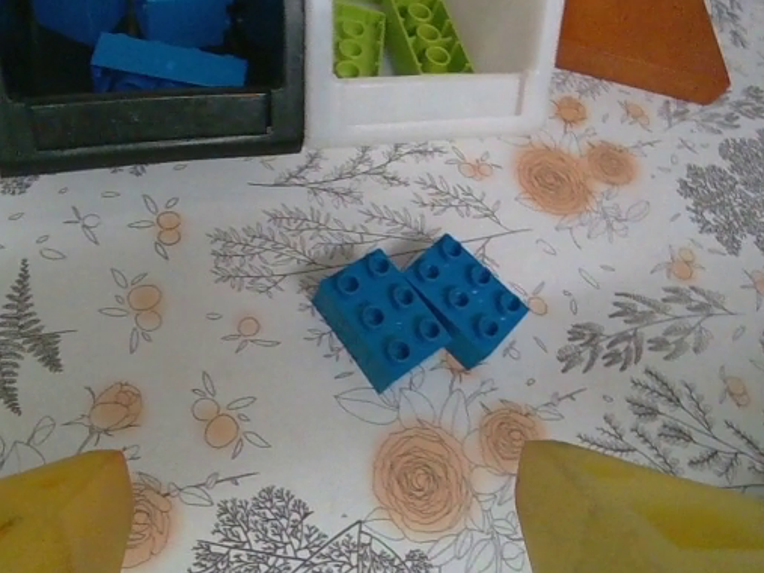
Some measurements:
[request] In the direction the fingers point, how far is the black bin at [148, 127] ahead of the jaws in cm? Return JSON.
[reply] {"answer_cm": 15.8}
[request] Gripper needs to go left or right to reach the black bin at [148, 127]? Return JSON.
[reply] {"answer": "left"}
